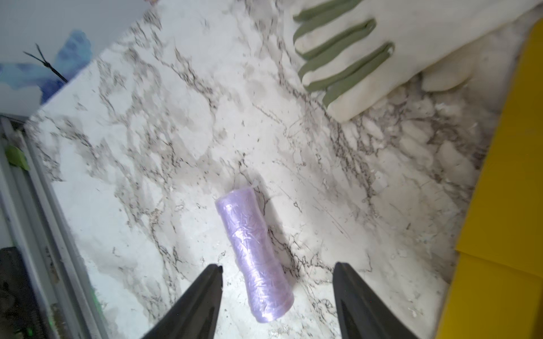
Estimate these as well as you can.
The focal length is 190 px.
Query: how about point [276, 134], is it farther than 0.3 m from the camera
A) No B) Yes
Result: A
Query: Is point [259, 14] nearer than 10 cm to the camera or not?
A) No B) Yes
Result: A
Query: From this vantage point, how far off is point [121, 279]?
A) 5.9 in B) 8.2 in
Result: B
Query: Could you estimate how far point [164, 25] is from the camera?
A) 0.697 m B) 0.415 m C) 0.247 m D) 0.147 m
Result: C
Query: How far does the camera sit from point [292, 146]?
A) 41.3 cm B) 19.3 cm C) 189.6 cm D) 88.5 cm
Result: B
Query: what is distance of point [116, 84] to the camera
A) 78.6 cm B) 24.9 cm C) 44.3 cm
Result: B
